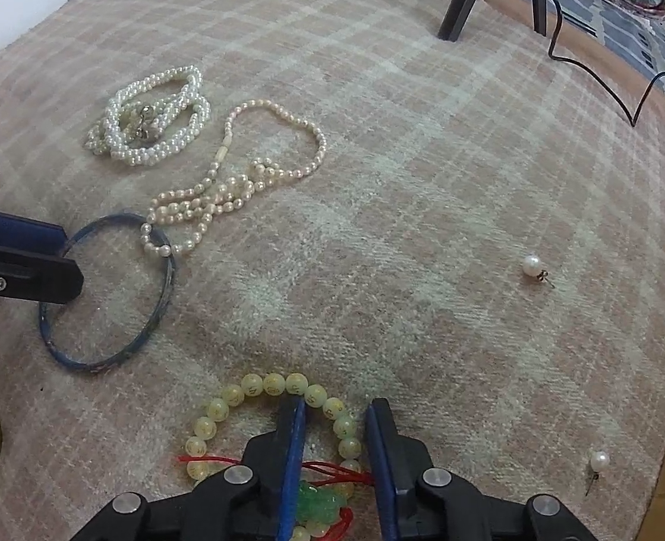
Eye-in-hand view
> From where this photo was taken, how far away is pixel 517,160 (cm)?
17.0 centimeters
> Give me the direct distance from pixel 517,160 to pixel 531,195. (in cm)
2.3 centimeters
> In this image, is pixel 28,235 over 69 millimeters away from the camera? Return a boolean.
true
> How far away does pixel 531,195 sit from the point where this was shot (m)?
0.160 meters
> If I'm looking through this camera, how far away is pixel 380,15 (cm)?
23.8 centimeters
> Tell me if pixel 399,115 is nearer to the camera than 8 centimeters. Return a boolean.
false
